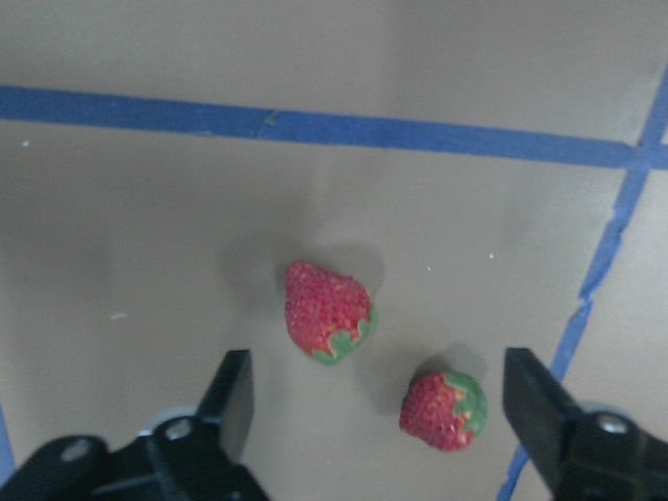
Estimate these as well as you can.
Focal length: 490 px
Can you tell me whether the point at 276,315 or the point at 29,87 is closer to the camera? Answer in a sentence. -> The point at 29,87 is the nearer one.
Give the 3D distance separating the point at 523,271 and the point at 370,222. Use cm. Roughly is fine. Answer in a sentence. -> I get 7 centimetres.
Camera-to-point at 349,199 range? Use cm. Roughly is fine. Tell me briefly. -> Depth: 17 centimetres.
